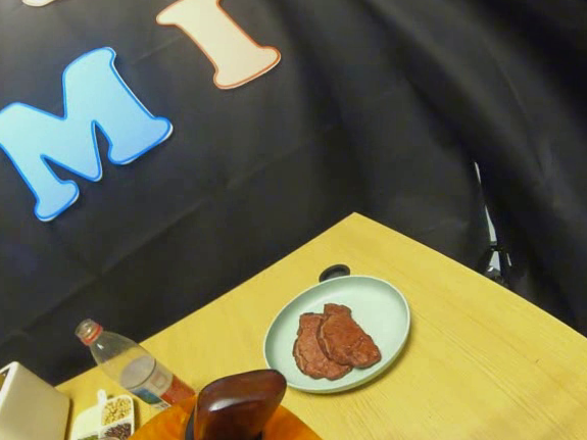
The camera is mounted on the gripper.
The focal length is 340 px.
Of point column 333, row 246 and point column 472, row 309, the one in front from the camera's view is point column 472, row 309.
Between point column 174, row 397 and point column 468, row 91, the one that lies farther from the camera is point column 468, row 91.
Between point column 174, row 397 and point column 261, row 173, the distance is 51.1 cm.
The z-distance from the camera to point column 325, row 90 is 69.0 cm.
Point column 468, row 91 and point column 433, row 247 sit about 40.2 cm from each other.
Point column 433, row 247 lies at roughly 72.3 cm from the camera.
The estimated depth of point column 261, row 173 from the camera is 68.4 cm.
